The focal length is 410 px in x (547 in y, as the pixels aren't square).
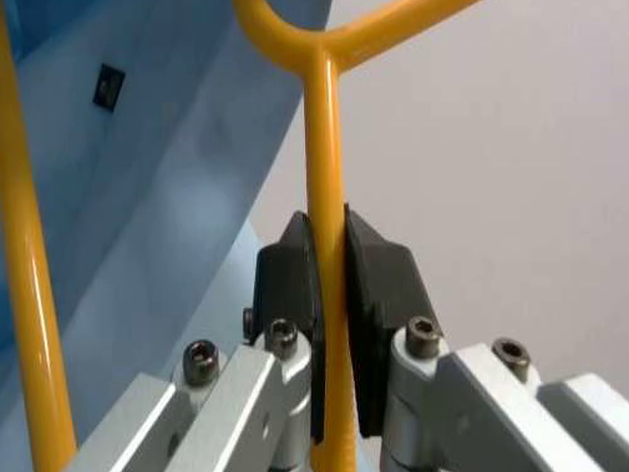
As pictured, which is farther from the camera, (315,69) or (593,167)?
(593,167)

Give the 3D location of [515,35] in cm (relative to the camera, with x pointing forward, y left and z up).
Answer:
(61.0, -29.1, 21.9)

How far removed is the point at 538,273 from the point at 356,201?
0.27m

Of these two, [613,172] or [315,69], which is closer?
[315,69]

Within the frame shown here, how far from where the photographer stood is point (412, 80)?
60.3cm

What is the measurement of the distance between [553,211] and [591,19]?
21.5 centimetres

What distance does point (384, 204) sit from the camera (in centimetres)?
59.0

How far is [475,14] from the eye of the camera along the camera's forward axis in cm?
60.8

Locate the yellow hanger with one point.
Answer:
(324,265)

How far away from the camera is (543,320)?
58.6 centimetres

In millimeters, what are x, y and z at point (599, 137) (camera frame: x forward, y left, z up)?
(606, -409, 106)

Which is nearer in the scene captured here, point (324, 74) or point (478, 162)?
point (324, 74)

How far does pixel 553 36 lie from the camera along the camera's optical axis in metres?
0.61

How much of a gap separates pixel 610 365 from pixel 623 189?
0.19 metres

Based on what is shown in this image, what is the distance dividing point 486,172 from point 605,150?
0.572 ft

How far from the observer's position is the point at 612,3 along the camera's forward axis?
601mm

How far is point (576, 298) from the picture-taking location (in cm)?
58.9

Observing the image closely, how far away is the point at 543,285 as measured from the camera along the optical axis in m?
0.59
